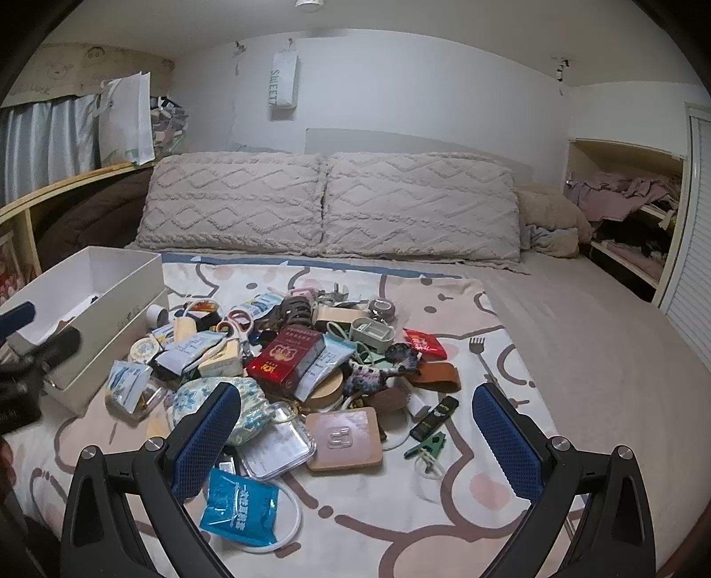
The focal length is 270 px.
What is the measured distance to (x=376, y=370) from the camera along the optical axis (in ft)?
1.016

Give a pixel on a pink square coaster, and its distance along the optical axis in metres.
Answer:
(345, 438), 0.247 metres

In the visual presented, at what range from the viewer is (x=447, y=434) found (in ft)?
0.899

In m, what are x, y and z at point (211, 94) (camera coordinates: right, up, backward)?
(-0.749, 1.083, -0.942)

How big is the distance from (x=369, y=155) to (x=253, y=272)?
22.40 inches

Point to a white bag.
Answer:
(127, 120)

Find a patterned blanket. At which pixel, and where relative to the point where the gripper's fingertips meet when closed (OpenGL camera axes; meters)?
(422, 511), offset (0.057, -0.148, -0.062)

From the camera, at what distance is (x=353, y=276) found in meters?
0.556

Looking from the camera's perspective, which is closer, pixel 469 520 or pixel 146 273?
pixel 469 520

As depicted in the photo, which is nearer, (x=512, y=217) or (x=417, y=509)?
(x=417, y=509)

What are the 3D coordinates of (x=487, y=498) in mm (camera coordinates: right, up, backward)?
(124, -184, -194)

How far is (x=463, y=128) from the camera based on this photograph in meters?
1.039

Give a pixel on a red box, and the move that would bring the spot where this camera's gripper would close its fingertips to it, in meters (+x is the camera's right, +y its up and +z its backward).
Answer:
(285, 358), offset (-0.083, -0.022, -0.168)

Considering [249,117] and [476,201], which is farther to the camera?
[249,117]

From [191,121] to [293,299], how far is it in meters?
1.393

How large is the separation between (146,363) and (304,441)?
0.251 m

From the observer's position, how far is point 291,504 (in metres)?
0.196

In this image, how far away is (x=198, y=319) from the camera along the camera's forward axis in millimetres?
391

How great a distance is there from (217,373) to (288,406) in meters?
0.099

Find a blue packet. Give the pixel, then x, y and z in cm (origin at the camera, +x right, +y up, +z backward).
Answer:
(238, 507), at (-10.0, -16.8, -16.7)

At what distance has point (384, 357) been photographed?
1.158ft

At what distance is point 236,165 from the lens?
0.756m
